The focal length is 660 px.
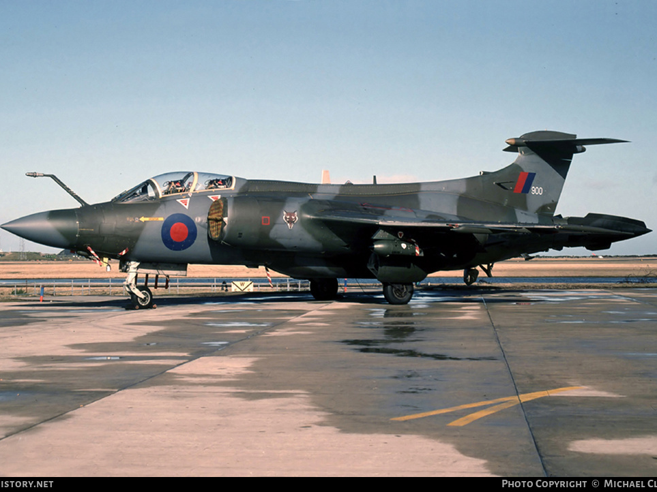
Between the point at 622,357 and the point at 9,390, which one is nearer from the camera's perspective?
the point at 9,390

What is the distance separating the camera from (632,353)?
1064cm

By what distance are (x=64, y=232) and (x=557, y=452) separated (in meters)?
16.7

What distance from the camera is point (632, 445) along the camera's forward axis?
18.2ft

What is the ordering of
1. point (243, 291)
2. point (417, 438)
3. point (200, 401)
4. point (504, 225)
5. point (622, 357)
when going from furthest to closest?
point (243, 291) > point (504, 225) > point (622, 357) > point (200, 401) > point (417, 438)

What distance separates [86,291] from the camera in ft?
118

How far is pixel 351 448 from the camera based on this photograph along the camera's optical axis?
18.1 ft

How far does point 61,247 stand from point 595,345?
1488 cm

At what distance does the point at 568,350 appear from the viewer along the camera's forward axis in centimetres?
1099

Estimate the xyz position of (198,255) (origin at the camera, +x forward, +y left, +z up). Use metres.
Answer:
(20.57, 4.07, -0.31)

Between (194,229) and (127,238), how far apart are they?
2027 mm

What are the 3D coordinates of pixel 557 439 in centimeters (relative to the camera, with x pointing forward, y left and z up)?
(576, -202, -170)

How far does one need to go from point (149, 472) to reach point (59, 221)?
51.3 ft

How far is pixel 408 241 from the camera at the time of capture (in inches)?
845

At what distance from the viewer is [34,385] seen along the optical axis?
8314 millimetres

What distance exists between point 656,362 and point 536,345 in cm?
227

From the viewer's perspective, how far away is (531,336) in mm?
12865

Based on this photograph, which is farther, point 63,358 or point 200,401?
point 63,358

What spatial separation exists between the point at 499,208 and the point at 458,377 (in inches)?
682

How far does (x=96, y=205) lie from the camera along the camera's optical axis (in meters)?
19.8

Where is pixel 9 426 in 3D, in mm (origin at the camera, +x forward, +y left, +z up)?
(6231, 3033, -1720)

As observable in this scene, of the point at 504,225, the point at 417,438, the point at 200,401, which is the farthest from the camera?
the point at 504,225

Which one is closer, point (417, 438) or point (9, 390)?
point (417, 438)
